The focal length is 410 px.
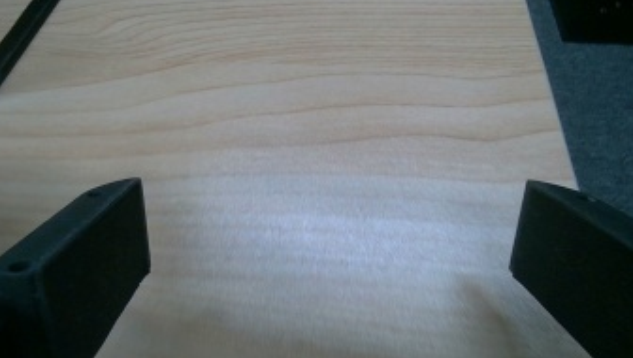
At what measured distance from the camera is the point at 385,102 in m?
0.175

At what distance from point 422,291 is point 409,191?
36mm

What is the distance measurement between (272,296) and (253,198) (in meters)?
0.037

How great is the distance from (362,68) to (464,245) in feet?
0.294

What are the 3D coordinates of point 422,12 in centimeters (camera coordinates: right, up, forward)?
(5.3, 8.4, 20.5)

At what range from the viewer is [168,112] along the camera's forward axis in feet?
0.576

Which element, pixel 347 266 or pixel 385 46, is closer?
pixel 347 266

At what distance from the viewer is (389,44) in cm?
19.4

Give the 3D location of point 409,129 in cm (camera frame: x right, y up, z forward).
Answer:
(3.8, 2.0, 16.8)

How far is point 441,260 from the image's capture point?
14.0cm

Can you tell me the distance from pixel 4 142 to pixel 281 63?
0.416 ft

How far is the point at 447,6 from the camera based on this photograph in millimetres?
207

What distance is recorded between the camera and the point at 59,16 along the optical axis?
213mm

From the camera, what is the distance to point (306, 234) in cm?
14.5

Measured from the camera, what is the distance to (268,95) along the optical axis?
0.587 ft

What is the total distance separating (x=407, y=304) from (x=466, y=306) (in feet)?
0.060

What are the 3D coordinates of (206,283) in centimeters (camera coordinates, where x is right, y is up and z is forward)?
(-3.7, -3.5, 13.7)

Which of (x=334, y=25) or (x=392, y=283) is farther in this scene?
(x=334, y=25)

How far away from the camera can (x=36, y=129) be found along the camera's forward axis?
173 mm

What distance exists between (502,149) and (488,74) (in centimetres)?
4.0
